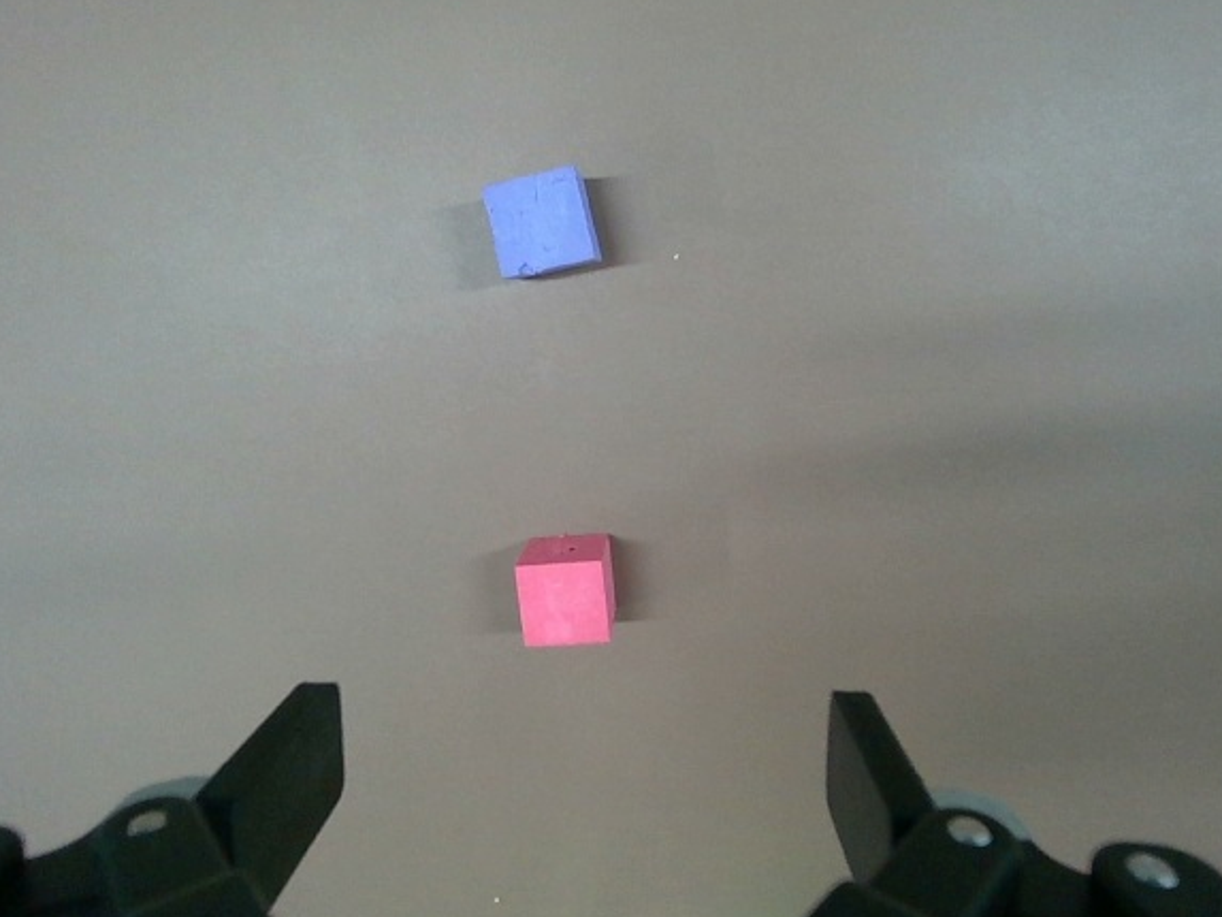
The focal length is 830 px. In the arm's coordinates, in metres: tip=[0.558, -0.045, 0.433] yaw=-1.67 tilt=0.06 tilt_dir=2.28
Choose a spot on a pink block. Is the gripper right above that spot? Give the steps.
Pink block: at (568, 602)
Spot straight below the gripper: (647, 433)
Offset right in the picture ~ -0.055 m
Offset up in the picture ~ -0.107 m
Picture right, in the arm's axes = (cos(yaw), sin(yaw)) = (cos(-1.67), sin(-1.67)) = (-0.099, -0.995)
Picture up, in the arm's axes = (-sin(yaw), cos(yaw)) = (0.995, -0.099)
Move = offset right * picture right + offset up * picture up = -0.055 * (-0.099, -0.995) + (-0.107) * (0.995, -0.099) = (-0.101, 0.065) m
Goal = tip + move = (0.558, -0.045) + (-0.101, 0.065) = (0.457, 0.020) m
Length of the move = sqrt((-0.101)**2 + 0.065**2) = 0.120 m
Lined up (within 0.02 m)? 0.120 >= 0.02, so no
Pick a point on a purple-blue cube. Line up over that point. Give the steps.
Purple-blue cube: at (538, 212)
Spot straight below the gripper: (647, 433)
Offset right in the picture ~ -0.063 m
Offset up in the picture ~ 0.150 m
Picture right, in the arm's axes = (cos(yaw), sin(yaw)) = (cos(-1.67), sin(-1.67)) = (-0.099, -0.995)
Picture up, in the arm's axes = (-sin(yaw), cos(yaw)) = (0.995, -0.099)
Move = offset right * picture right + offset up * picture up = -0.063 * (-0.099, -0.995) + 0.150 * (0.995, -0.099) = (0.155, 0.048) m
Goal = tip + move = (0.558, -0.045) + (0.155, 0.048) = (0.713, 0.003) m
Length of the move = sqrt(0.155**2 + 0.048**2) = 0.162 m
Lined up before moving (within 0.02 m)? 0.162 >= 0.02, so no
